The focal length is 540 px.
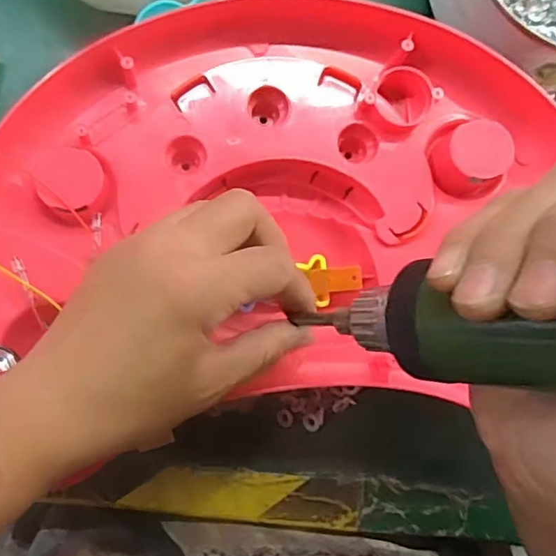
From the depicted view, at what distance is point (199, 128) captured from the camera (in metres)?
0.281

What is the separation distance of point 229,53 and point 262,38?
2.0cm

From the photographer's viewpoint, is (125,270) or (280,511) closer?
(125,270)

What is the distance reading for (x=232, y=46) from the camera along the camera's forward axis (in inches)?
11.55

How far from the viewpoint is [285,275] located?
8.77 inches

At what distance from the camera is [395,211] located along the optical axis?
11.59 inches

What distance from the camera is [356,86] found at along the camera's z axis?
0.299 m

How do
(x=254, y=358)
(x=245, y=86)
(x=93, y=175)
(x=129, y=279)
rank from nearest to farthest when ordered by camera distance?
(x=129, y=279) < (x=254, y=358) < (x=93, y=175) < (x=245, y=86)

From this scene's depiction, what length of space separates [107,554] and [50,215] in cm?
18.0

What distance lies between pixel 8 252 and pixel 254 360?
0.452 ft

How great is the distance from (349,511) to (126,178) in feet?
0.717

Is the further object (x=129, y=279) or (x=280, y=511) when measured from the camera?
(x=280, y=511)

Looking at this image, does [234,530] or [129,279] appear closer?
[129,279]

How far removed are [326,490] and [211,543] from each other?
0.070 metres

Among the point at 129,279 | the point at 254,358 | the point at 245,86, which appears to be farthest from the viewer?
the point at 245,86

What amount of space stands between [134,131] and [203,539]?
21.8 cm

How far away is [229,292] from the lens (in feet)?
0.672

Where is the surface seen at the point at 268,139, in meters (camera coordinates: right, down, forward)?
(-0.007, -0.073, 0.289)

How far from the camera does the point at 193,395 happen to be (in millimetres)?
209

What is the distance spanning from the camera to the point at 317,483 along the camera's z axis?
30.9cm

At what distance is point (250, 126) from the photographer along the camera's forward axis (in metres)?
0.288

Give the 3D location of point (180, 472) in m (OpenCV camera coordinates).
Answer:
(-0.055, 0.108, 0.294)

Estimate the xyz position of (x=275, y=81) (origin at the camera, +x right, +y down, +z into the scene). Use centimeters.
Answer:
(-0.3, -10.4, 29.2)
